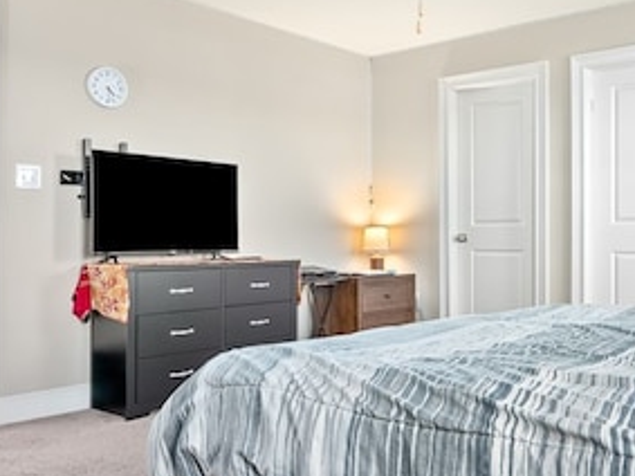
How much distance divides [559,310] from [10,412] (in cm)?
294

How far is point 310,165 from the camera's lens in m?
5.46

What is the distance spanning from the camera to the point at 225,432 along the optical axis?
5.46 ft

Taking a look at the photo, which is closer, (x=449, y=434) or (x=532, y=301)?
(x=449, y=434)

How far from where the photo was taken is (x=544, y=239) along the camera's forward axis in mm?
4818

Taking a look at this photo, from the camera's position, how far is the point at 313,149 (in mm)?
5479

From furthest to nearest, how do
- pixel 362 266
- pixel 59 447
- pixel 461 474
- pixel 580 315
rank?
pixel 362 266 > pixel 59 447 > pixel 580 315 > pixel 461 474

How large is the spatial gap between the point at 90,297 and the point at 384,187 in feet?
8.53

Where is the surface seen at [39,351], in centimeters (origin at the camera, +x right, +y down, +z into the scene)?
(-149, 62, 405)

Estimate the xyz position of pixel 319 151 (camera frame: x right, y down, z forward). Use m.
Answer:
(0.04, -0.67, 5.53)

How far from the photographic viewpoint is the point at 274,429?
1.54 meters

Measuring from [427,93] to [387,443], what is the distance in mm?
4587

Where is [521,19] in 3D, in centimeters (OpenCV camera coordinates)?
(144, -153, 481)

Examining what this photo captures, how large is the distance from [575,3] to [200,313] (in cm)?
308

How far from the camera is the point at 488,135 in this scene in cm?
525

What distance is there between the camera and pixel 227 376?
172 cm

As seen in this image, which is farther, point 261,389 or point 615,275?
point 615,275

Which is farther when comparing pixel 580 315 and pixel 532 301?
pixel 532 301

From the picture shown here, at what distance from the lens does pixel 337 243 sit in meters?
5.65

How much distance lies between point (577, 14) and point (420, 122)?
1470mm

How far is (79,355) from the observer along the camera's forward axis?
4.20 metres

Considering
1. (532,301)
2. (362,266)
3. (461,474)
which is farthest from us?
(362,266)

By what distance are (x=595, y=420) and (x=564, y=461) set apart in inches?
3.2
